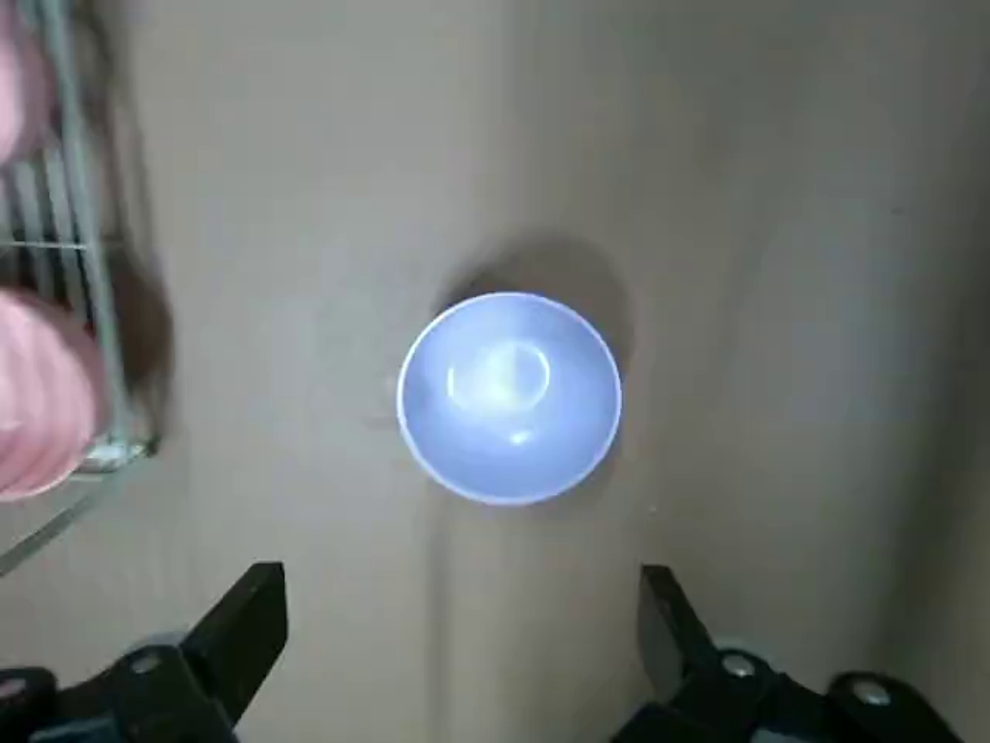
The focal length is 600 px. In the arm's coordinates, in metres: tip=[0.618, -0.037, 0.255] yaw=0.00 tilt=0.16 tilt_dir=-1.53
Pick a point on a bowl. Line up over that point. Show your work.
Bowl: at (511, 386)
Spot straight below the gripper: (488, 349)
Error right in the picture ≈ 0.014 m
Error up in the picture ≈ -0.026 m
Picture right, in the arm's axes = (cos(yaw), sin(yaw)) = (cos(0.00), sin(0.00)) = (1.000, 0.000)
Picture up, in the arm's axes = (-sin(yaw), cos(yaw)) = (0.000, 1.000)
Move = error right × picture right + error up × picture up = 0.014 × (1.000, 0.000) + (-0.026) × (0.000, 1.000) = (0.014, -0.026) m
Target = tip + move = (0.618, -0.037) + (0.014, -0.026) = (0.632, -0.063) m
Distance to move = √(0.014² + (-0.026)²) = 0.030 m
Lined up before moving (within 0.02 m)? 0.030 ≥ 0.02, so no
